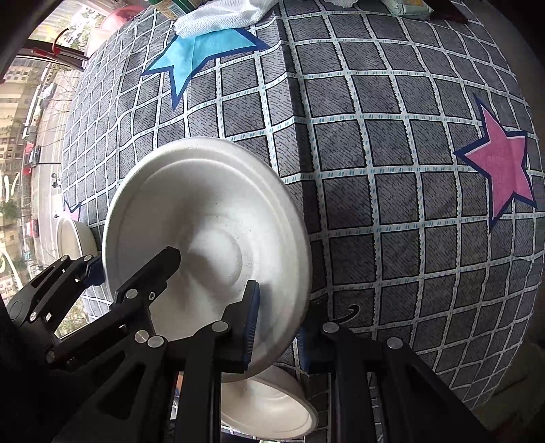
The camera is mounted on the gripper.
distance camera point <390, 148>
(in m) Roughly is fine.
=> 0.16m
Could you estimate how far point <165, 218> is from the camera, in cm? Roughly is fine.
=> 16cm
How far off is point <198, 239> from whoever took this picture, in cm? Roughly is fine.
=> 16cm
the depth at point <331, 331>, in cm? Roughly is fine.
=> 8cm
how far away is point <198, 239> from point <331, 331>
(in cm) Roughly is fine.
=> 12cm
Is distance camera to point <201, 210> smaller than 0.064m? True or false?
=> false
